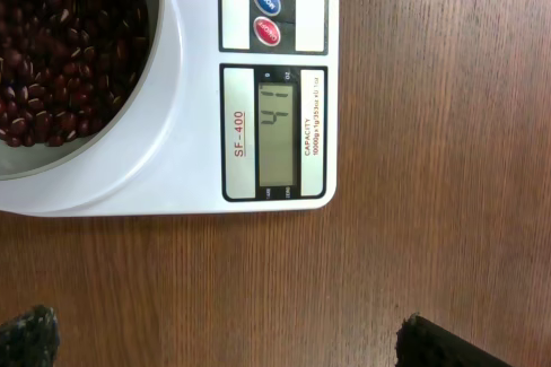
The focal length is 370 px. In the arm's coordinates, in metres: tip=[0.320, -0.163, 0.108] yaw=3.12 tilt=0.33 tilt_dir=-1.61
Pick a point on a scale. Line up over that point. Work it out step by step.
Scale: at (217, 146)
Where the gripper would land: (231, 237)
Offset right in the image: about -0.008 m
Offset up in the image: about 0.052 m
Image right, in the arm's axes = (cos(yaw), sin(yaw)) = (cos(3.12), sin(3.12)) = (-1.000, 0.022)
Image up, in the arm's axes = (-sin(yaw), cos(yaw)) = (-0.022, -1.000)
Move = offset right * image right + offset up * image up = -0.008 * (-1.000, 0.022) + 0.052 * (-0.022, -1.000) = (0.007, -0.052) m
Goal = tip + move = (0.320, -0.163) + (0.007, -0.052) = (0.327, -0.215) m
Length of the move = sqrt(0.007^2 + (-0.052)^2) = 0.052 m
Already lined up (within 0.02 m)? 0.052 >= 0.02, so no
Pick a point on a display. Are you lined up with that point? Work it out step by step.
Display: at (277, 171)
Where the gripper would land: (231, 237)
Offset right in the image: about 0.023 m
Offset up in the image: about 0.040 m
Image right, in the arm's axes = (cos(yaw), sin(yaw)) = (cos(3.12), sin(3.12)) = (-1.000, 0.022)
Image up, in the arm's axes = (-sin(yaw), cos(yaw)) = (-0.022, -1.000)
Move = offset right * image right + offset up * image up = 0.023 * (-1.000, 0.022) + 0.040 * (-0.022, -1.000) = (-0.024, -0.039) m
Goal = tip + move = (0.320, -0.163) + (-0.024, -0.039) = (0.296, -0.202) m
Length of the move = sqrt((-0.024)^2 + (-0.039)^2) = 0.046 m
Lined up (within 0.02 m)? 0.046 >= 0.02, so no
